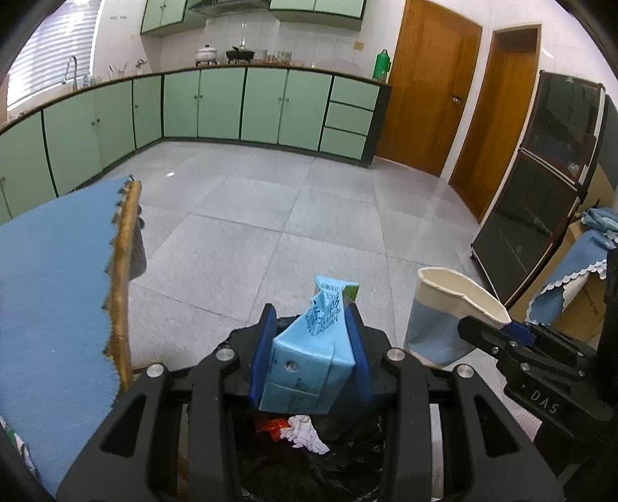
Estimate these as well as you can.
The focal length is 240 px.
What's the distance to point (x=301, y=121) from the camera position? Report lengths in meters.
1.75
How far back from the lens is point (x=360, y=95)? Report lengths in meters.
1.54
How much distance separates the camera from point (x=321, y=356)? Report lengths in meters.
0.09
the camera and point (x=362, y=209) less than 1 m apart? Answer yes or no.
no
Which one is closer up, point (x=247, y=138) or point (x=177, y=362)?
point (x=177, y=362)
